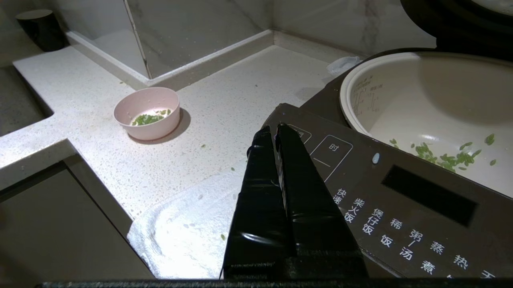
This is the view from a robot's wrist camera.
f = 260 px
In a list sorted by decreasing x-coordinate, would an object exactly at the image centre come after or before the bowl at x=150, y=100?
[A] before
[B] after
[A]
Would the horizontal pixel coordinate of the centre be larger than that of the white cloth at x=175, y=240?
[A] no
[B] yes
[B]
